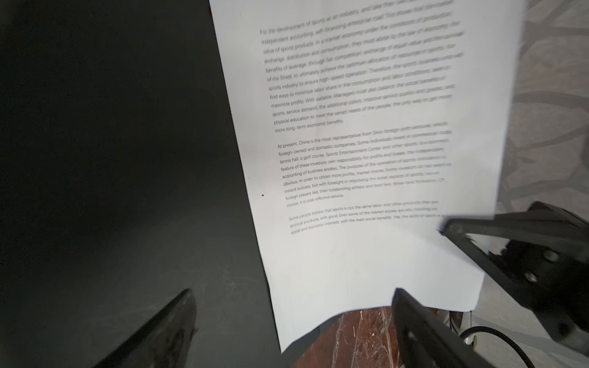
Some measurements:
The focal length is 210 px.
Measured only along the gripper's pointing direction, how far away from the fingertips is the sheet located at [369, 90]?
approximately 12.6cm
What's the left-right separation from the fingertips to the sheet?
6.6cm to the right
Per the end effector's camera, does it need to go up or down to point at the sheet?
up
